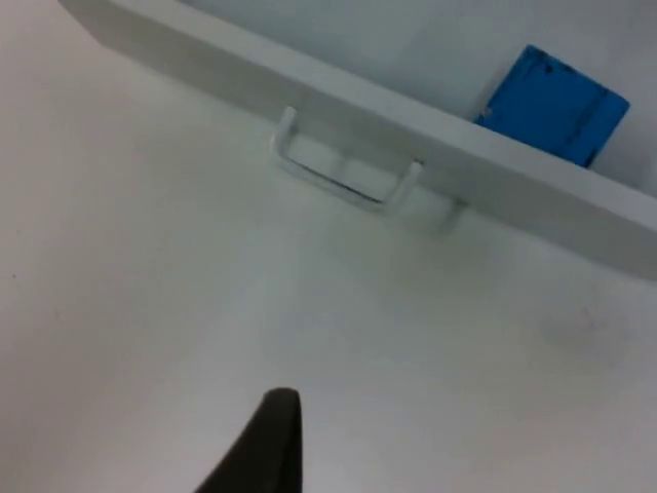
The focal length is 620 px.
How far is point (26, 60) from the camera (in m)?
0.346
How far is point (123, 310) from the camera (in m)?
0.315
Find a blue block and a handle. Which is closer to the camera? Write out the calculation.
Blue block: pixel (548, 107), depth ≈ 26.3 cm
Handle: pixel (375, 204), depth ≈ 32.1 cm
Depths: 26.3 < 32.1
Closer: blue block
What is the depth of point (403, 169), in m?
0.312
